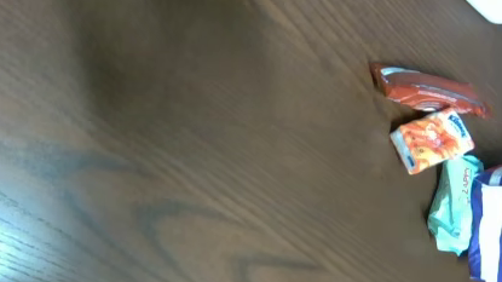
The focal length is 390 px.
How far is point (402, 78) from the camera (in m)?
0.413
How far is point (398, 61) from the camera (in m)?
0.439
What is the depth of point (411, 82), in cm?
41.3
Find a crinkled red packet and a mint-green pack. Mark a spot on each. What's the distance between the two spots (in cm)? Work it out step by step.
Crinkled red packet: pixel (431, 93), depth: about 41.9 cm
Mint-green pack: pixel (450, 220), depth: about 44.7 cm
Offset in the image plane: about 14.4 cm
Depth offset = 44.7 - 41.9 = 2.8 cm
Distance = sqrt(offset in the image plane^2 + depth offset^2) = sqrt(14.4^2 + 2.8^2) = 14.7 cm
